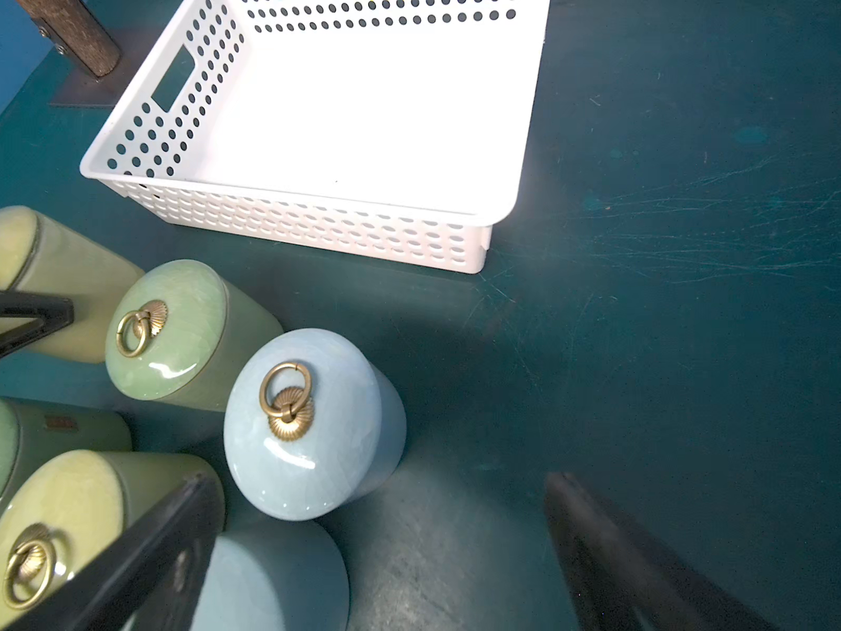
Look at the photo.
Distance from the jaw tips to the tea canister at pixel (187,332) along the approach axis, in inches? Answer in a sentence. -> Looking down the gripper's axis, the fingertips are behind the tea canister at pixel (187,332) by 4.3 inches.
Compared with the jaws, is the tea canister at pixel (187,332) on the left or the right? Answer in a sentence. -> To reach the tea canister at pixel (187,332), the hand has to go left.
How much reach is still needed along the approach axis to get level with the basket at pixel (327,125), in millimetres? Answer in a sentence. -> Along the tool axis, the basket at pixel (327,125) sits beyond the tool tip by 330 millimetres.
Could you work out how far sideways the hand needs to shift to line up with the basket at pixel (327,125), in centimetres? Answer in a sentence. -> For the fingers to line up with the basket at pixel (327,125), the hand should shift 5.1 centimetres left.
